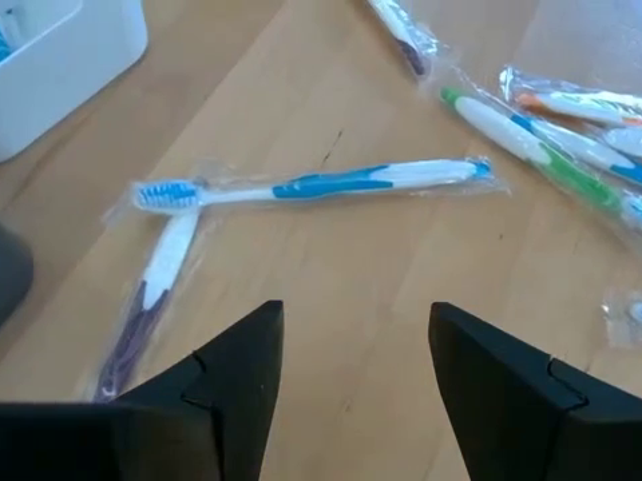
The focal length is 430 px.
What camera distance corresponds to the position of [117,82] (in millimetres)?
238

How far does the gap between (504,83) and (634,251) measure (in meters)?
0.121

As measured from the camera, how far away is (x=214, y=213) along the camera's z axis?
0.695 ft

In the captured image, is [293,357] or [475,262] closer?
[293,357]

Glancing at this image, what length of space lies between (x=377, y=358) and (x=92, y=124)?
190 millimetres

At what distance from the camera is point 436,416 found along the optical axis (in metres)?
0.197

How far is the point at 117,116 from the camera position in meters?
0.231

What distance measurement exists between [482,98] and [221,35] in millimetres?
159

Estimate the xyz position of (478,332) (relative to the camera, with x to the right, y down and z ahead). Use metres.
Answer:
(0.031, 0.018, 0.086)

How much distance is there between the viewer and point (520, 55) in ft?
0.899

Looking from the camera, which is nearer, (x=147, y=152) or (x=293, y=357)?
(x=293, y=357)

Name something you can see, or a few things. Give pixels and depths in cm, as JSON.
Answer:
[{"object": "blue-and-white toothbrush", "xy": [318, 185], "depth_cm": 21.7}]

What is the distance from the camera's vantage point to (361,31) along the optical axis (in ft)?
0.878

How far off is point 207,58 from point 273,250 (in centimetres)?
12.3

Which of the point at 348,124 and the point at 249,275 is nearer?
the point at 249,275

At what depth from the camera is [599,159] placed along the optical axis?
0.806ft

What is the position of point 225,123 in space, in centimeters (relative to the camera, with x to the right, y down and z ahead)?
(-5.2, -6.4, 23.6)

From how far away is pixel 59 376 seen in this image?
186 mm
